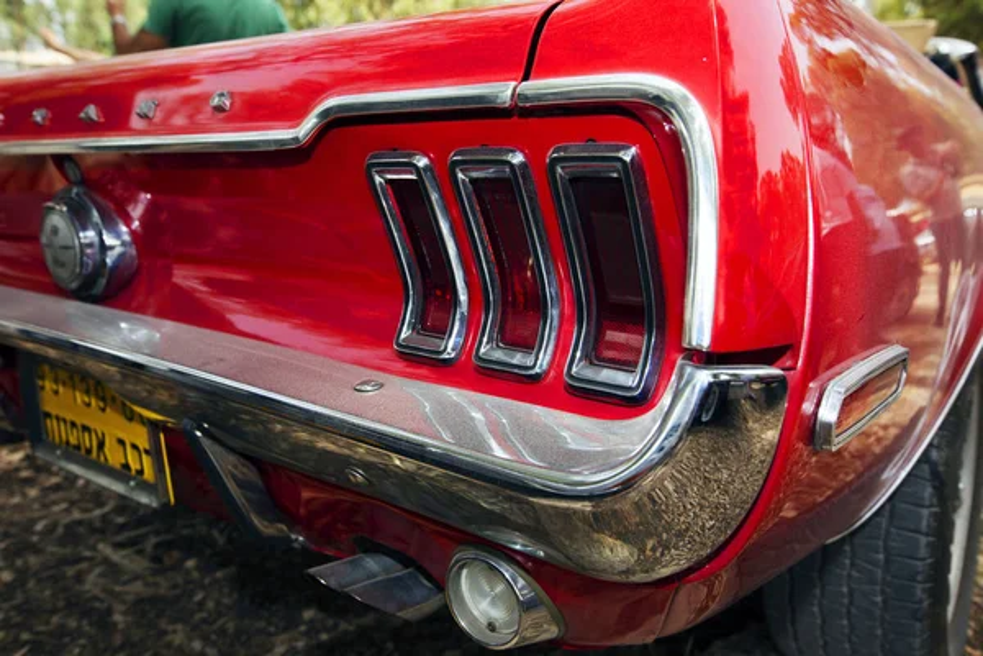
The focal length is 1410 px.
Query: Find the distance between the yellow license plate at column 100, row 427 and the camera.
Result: 1.74 m.
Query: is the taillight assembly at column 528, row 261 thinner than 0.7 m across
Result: Yes
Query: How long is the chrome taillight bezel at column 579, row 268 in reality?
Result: 0.23 m, roughly.
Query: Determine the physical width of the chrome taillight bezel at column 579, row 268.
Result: Best guess: 0.08 m.
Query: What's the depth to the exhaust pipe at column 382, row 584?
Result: Close to 1.44 m.
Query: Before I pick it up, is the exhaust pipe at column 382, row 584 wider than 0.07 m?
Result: No
